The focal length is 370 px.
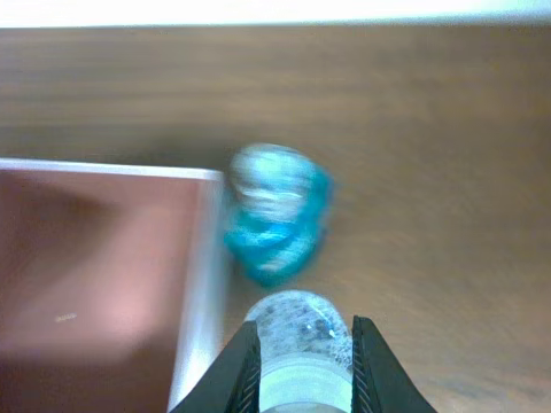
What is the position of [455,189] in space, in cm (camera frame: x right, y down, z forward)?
(18.5, -1.7, 37.3)

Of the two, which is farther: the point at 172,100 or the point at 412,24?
the point at 412,24

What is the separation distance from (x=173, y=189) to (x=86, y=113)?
188 millimetres

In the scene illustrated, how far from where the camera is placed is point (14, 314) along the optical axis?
335 millimetres

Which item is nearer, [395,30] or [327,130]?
[327,130]

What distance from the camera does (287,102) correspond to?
42.6 centimetres

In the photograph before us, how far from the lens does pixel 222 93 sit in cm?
43.6

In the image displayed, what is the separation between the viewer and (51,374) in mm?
325

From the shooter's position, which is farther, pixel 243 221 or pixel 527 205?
pixel 527 205

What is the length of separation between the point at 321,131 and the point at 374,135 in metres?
0.06

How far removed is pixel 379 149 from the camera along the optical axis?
1.299 ft

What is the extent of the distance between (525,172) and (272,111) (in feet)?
0.92

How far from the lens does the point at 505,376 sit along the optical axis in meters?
0.30

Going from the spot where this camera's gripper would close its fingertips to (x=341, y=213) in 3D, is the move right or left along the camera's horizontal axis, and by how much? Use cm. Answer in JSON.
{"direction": "right", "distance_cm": 6.2}

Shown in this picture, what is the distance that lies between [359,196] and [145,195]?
20.8 cm

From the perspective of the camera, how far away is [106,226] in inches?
14.79

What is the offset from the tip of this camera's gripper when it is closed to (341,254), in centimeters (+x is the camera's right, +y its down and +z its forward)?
(5.9, 1.1, 25.9)

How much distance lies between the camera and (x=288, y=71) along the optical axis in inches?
17.49

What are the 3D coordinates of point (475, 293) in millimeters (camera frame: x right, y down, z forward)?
(184, 80, 332)

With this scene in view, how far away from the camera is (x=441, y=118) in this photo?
1.339ft

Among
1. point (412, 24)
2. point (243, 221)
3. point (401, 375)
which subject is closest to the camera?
point (401, 375)

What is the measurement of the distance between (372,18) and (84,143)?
374 mm

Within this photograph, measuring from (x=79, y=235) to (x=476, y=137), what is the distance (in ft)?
1.40

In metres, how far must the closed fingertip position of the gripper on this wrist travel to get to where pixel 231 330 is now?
0.25

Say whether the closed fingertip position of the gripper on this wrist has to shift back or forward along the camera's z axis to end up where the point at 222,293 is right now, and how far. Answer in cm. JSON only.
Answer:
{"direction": "forward", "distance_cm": 24.9}

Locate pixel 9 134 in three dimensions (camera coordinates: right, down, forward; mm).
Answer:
(-297, -81, 429)

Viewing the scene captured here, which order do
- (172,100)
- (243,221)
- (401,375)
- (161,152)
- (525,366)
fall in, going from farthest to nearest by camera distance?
(172,100), (161,152), (525,366), (243,221), (401,375)
